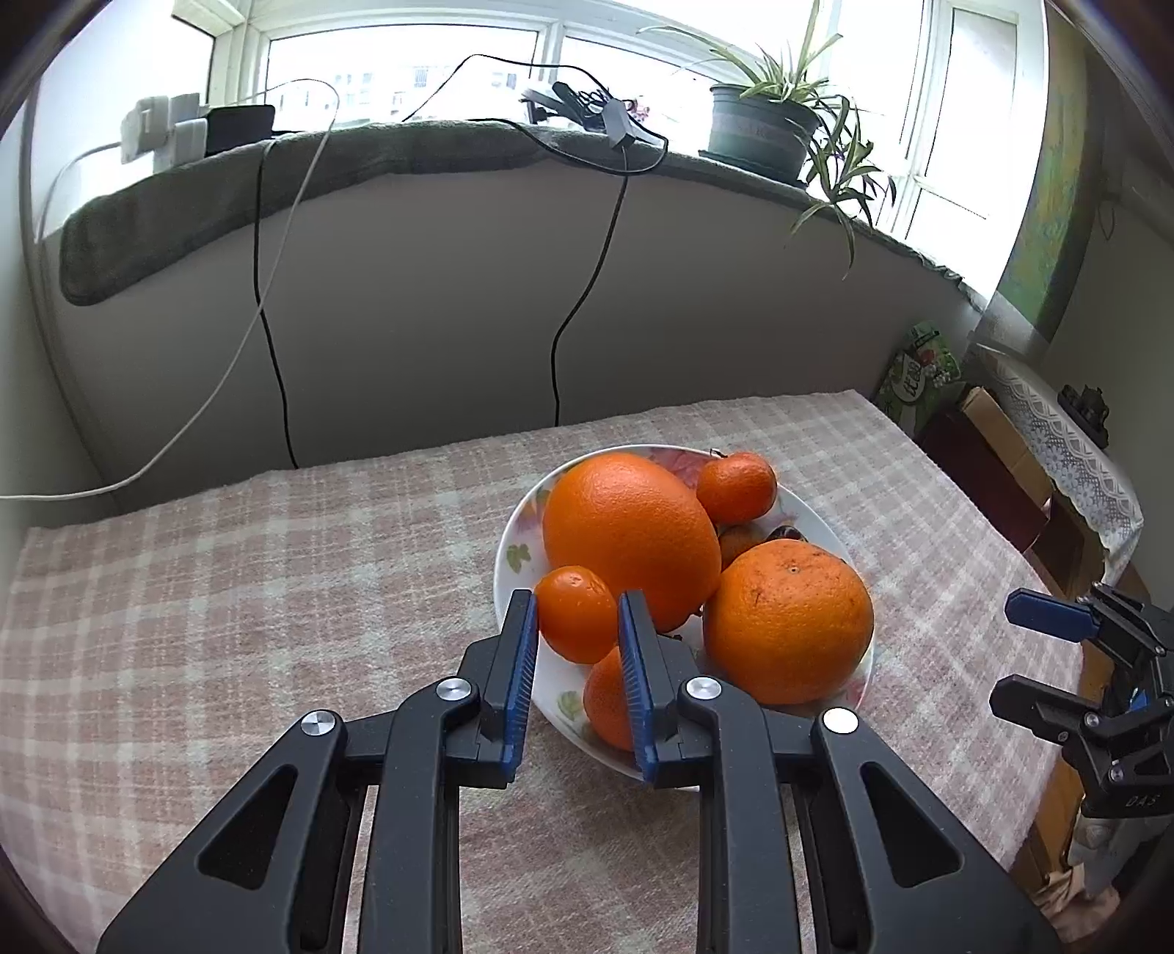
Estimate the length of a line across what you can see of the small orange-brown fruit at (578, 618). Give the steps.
Actual size ≈ 2.8 cm
Edge pixels: (572, 565), (583, 662)
Size in pixels = √((583 − 572)² + (662 − 565)²) = 98 px
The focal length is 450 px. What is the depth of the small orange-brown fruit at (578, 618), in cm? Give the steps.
Distance = focal length × actual size / size in pixels = 450 × 2.8 / 98 = 12.9 cm
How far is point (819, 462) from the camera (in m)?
0.325
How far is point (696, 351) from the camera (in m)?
0.475
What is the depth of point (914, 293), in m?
0.578
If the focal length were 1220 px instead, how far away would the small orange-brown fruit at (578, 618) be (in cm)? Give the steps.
Distance = focal length × actual size / size in pixels = 1220 × 2.8 / 98 = 34.9 cm
